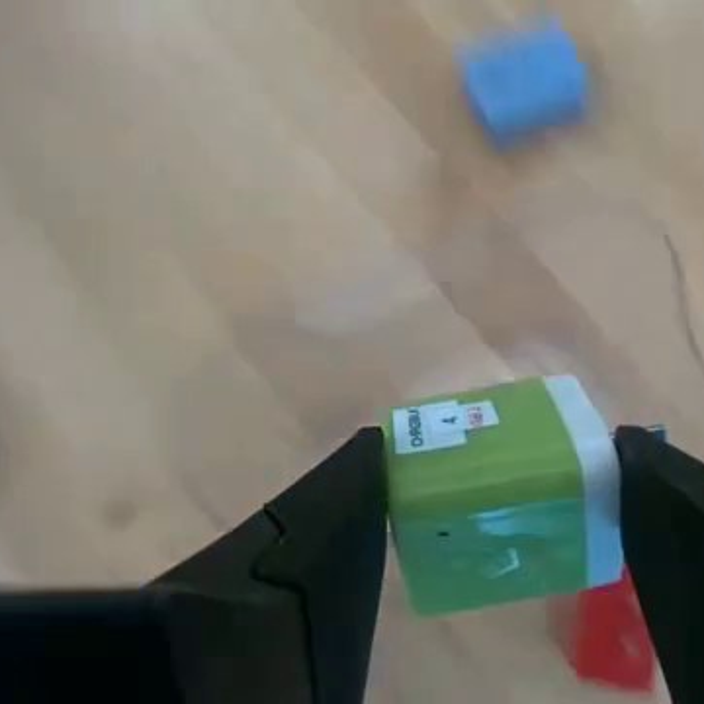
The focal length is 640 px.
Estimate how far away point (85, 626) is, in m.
0.035
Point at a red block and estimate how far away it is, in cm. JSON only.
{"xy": [601, 626], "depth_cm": 21.4}
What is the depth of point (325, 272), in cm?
31.7
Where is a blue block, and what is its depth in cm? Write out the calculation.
Pixel: (523, 71)
Endpoints: (469, 102), (579, 61)
Apparent size = √((579 - 469)² + (102 - 61)²) = 117 px
Actual size ≈ 5.8 cm
Distance from the camera = focal length · actual size / apparent size = 640 · 5.8 / 117 = 31.7 cm
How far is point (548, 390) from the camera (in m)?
0.111
